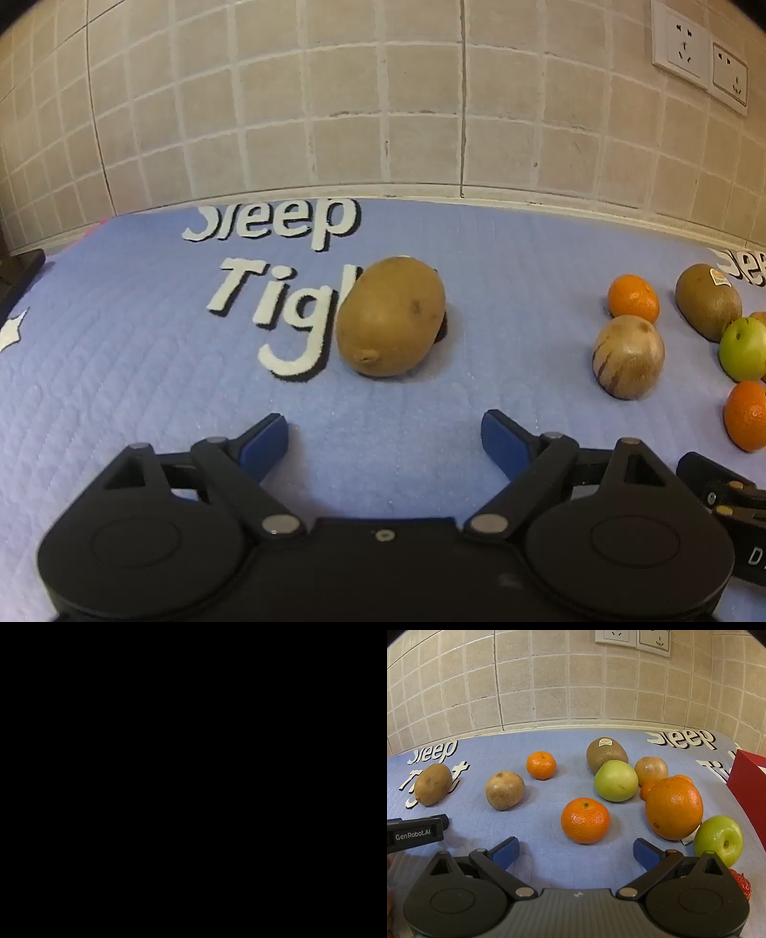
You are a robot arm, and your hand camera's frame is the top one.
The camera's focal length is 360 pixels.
Going straight from the surface at (404, 443) to the tiled wall at (336, 95) covers 31 cm.
Going straight from the bare blue mat at (144, 383) to the surface at (120, 411) covers 2 cm.
Going straight from the surface at (196, 377) to the surface at (390, 99) covers 29 cm.
Going straight from the surface at (453, 34) to the surface at (650, 255) covers 28 cm.
